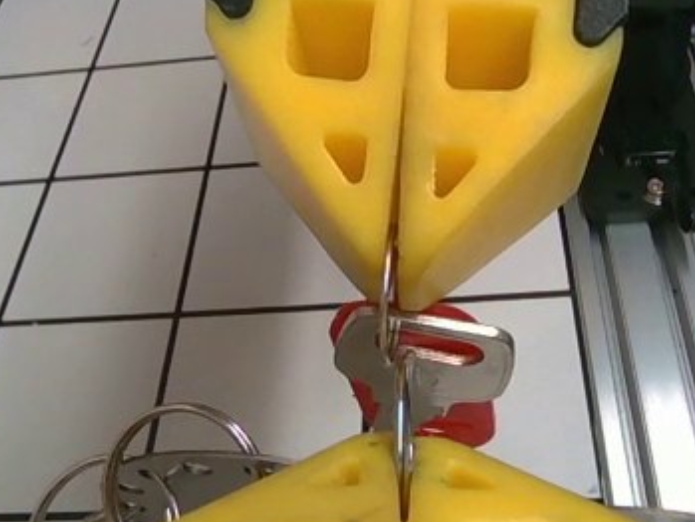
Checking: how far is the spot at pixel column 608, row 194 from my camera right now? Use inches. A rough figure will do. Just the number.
16

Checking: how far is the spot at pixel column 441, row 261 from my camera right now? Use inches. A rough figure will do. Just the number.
4

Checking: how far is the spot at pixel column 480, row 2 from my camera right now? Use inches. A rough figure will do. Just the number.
4

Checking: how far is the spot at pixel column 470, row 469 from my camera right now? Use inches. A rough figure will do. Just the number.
3

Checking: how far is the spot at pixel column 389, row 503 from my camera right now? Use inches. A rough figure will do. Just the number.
3

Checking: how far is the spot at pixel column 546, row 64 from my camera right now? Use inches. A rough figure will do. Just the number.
4

